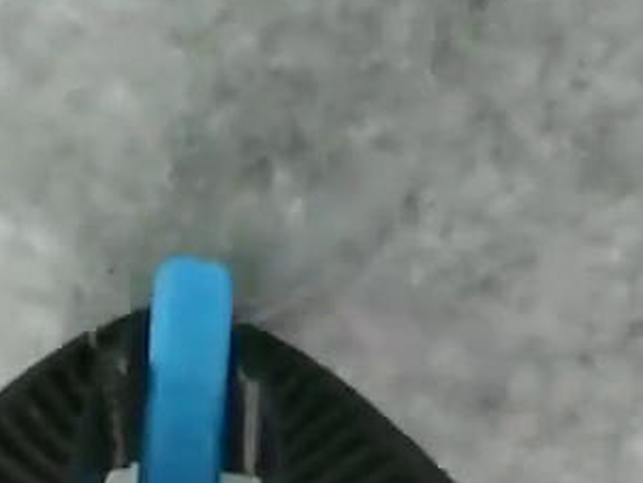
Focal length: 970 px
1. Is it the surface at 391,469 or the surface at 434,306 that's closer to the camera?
The surface at 391,469.
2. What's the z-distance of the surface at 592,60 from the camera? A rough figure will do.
11 cm.
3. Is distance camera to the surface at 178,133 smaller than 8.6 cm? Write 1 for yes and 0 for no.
0
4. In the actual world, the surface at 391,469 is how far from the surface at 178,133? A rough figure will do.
4 cm.
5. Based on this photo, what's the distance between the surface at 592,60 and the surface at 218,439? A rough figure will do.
6 cm.
